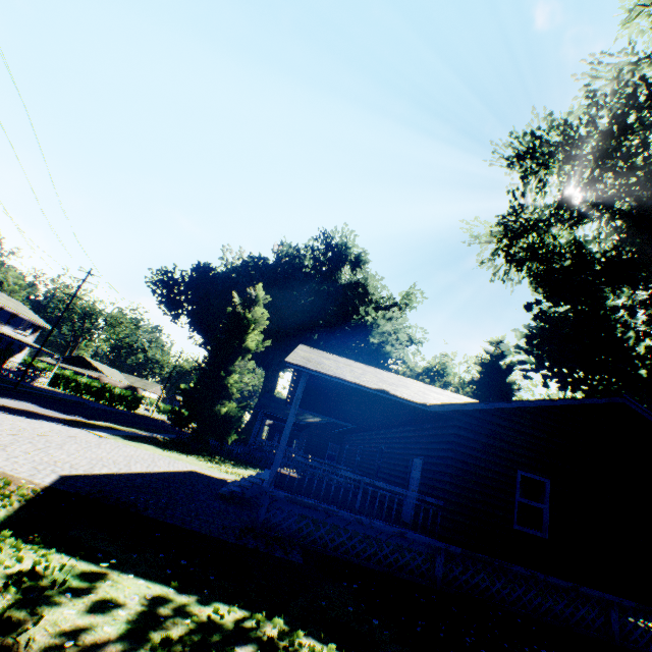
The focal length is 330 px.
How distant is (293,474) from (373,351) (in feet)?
107

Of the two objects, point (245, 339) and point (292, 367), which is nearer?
point (292, 367)

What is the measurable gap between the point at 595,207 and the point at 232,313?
24.3 metres

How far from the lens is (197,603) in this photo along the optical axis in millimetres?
4488

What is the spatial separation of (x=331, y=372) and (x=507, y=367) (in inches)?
1688

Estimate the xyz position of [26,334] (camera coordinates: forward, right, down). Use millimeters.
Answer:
(46812, -42936, 1243)

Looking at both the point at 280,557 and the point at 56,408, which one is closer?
the point at 280,557

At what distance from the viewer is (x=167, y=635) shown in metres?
3.55

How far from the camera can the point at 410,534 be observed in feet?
29.0

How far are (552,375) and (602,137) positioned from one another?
42.2ft

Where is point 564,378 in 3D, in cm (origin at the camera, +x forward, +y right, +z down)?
(1551, 1136, 250)

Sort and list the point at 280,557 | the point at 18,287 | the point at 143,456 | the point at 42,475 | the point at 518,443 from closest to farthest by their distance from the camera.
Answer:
the point at 280,557 < the point at 42,475 < the point at 518,443 < the point at 143,456 < the point at 18,287

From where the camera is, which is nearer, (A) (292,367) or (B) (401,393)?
(A) (292,367)

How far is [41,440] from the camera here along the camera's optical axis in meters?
11.4

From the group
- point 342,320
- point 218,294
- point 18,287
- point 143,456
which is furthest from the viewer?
point 18,287

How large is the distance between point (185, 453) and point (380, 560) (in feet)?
49.4

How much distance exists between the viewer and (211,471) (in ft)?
54.3

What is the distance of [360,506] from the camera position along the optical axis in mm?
11992

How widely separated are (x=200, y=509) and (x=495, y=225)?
21215 mm

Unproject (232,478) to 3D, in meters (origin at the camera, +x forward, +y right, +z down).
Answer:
(16.42, -4.70, 7.67)

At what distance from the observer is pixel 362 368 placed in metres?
13.9

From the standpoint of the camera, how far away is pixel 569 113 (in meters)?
18.8
